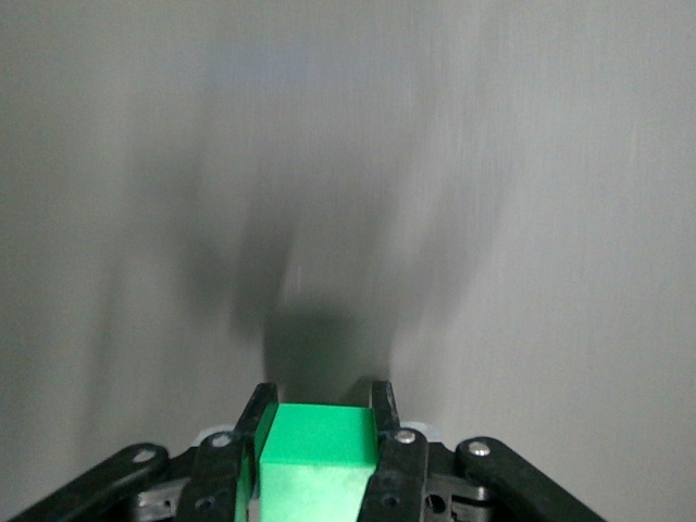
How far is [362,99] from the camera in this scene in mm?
155

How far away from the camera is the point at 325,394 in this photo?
0.17 metres

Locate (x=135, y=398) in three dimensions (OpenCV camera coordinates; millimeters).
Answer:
(-89, 55, 173)

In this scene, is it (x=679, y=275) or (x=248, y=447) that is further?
(x=679, y=275)

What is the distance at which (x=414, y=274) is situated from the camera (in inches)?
6.46

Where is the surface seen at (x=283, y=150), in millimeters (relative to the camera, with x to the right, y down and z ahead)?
(-25, -43, 157)

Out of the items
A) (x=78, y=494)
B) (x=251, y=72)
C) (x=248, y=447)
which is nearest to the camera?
(x=78, y=494)

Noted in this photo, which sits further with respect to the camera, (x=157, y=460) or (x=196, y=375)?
(x=196, y=375)

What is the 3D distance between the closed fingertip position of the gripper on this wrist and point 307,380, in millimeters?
19

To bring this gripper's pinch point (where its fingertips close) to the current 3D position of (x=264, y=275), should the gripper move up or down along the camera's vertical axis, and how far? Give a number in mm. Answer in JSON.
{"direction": "up", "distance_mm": 58}

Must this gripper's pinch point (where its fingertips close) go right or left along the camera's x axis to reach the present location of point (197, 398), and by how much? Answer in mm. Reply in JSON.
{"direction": "left", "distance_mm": 53}

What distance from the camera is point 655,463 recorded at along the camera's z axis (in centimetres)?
17.6

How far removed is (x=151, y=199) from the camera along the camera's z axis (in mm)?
160

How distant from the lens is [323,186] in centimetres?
15.9

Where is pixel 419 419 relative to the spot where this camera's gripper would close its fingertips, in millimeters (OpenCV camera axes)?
(38, 2, 10)

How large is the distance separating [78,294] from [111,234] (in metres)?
0.03

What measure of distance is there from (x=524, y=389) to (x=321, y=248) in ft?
0.33

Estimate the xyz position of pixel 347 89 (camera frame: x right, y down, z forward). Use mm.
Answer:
(-1, -64, 154)

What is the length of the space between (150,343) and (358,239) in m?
0.09

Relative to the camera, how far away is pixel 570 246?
0.531 ft

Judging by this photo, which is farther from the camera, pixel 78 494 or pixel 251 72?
pixel 251 72

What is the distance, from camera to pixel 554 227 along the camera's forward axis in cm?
16.1

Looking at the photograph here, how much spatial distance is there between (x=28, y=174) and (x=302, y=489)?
0.15m

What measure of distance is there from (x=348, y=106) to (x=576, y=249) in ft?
0.34

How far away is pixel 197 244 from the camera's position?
0.535 feet

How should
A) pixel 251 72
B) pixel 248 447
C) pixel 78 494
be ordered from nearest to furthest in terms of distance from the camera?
1. pixel 78 494
2. pixel 248 447
3. pixel 251 72

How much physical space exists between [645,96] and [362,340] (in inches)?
5.52
